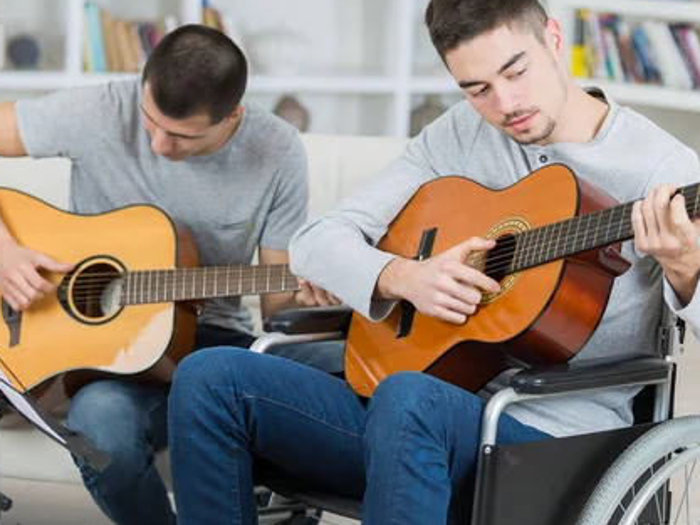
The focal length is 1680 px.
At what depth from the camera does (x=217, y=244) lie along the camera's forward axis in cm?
284

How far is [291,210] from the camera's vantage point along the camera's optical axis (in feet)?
9.30

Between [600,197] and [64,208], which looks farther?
[64,208]

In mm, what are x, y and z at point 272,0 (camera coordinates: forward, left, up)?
(5890, 270, 916)

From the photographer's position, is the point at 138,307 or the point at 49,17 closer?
the point at 138,307

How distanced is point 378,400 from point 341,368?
50 cm

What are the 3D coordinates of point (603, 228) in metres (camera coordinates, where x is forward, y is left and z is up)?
(2.05, -0.31, 0.04)

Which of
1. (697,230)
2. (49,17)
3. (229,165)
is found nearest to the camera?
(697,230)

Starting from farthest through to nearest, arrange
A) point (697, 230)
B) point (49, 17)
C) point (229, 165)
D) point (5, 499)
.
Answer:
point (49, 17) → point (229, 165) → point (5, 499) → point (697, 230)

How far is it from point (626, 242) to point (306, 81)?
3.57 m

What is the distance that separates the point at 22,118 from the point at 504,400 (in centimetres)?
116

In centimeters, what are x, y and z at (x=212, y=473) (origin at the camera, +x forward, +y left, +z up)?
(221, 18, -28)

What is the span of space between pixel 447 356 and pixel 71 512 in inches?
47.8

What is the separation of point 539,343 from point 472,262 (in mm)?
176

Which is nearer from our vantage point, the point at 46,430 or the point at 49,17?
the point at 46,430

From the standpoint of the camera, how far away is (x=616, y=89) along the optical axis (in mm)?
5761

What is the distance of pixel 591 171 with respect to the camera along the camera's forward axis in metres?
2.25

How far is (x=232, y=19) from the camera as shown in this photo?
18.8 ft

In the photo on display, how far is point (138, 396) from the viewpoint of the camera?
8.72 feet

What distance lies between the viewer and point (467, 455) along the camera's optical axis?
6.94ft

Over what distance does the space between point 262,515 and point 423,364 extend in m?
0.34

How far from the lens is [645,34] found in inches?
225

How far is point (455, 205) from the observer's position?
2364 millimetres
